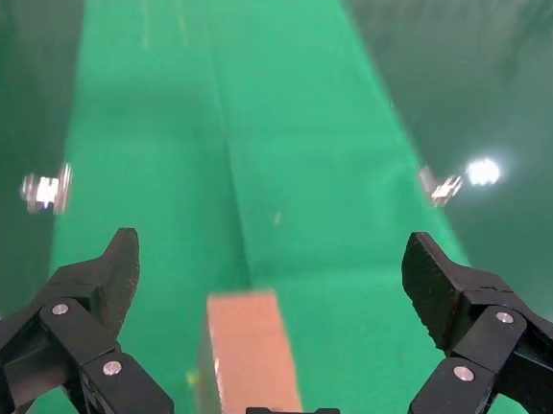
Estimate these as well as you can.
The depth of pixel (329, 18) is 0.81 m.
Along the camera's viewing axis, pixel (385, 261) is 0.54 m out.
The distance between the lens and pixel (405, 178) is 0.61 m.
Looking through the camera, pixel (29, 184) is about 0.56 m away.
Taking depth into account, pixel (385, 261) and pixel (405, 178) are 0.14 m apart.
